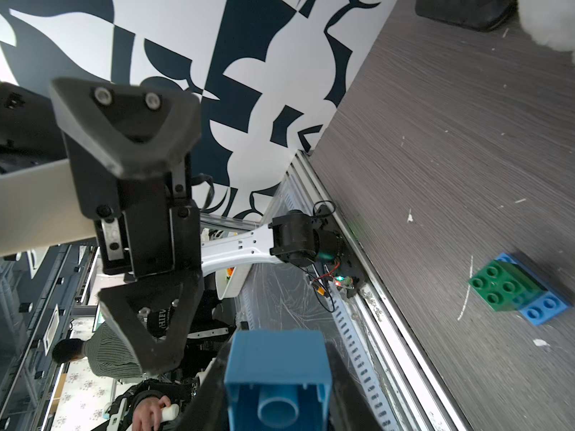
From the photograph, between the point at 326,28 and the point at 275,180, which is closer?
the point at 326,28

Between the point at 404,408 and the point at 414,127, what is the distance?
1.321 feet

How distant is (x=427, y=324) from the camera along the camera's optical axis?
34.3 cm

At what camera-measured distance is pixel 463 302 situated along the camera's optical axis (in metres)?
0.310

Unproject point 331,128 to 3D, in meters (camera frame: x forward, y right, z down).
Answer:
(0.601, 0.107, -0.201)

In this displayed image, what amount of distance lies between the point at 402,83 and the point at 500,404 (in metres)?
0.448

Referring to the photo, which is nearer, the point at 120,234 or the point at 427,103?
the point at 120,234

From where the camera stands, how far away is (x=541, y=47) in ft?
0.923

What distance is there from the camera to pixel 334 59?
560 millimetres

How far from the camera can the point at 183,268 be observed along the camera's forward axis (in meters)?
0.188

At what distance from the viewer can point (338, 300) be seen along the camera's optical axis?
494 mm

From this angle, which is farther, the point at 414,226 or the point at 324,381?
the point at 414,226

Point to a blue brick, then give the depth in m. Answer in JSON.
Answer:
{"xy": [544, 312], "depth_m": 0.234}

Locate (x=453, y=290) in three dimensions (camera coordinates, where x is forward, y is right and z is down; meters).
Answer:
(0.321, 0.219, 0.093)

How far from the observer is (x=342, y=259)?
0.487 meters

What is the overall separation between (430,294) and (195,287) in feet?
1.065

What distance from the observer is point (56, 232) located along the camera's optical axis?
0.140 m

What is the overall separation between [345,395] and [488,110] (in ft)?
1.277

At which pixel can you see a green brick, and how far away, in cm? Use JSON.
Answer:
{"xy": [498, 285], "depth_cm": 22.2}
